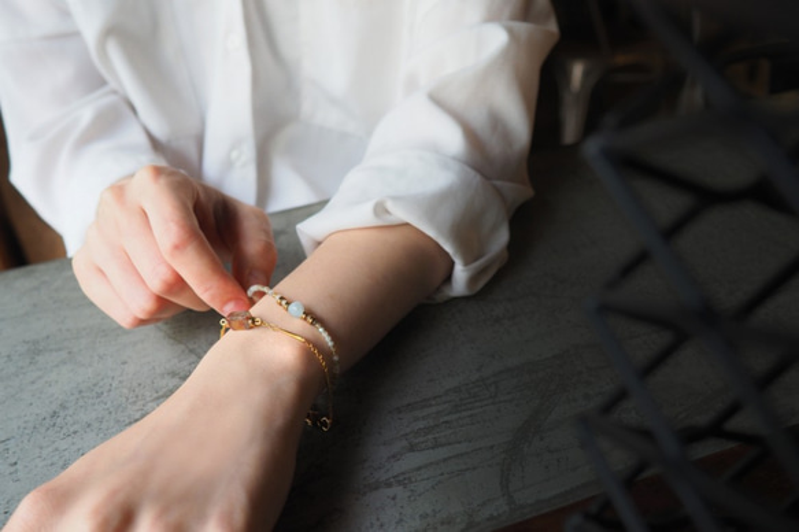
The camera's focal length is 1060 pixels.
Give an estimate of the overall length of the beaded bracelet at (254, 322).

7.0 cm

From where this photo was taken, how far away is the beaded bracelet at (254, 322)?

50.6 cm

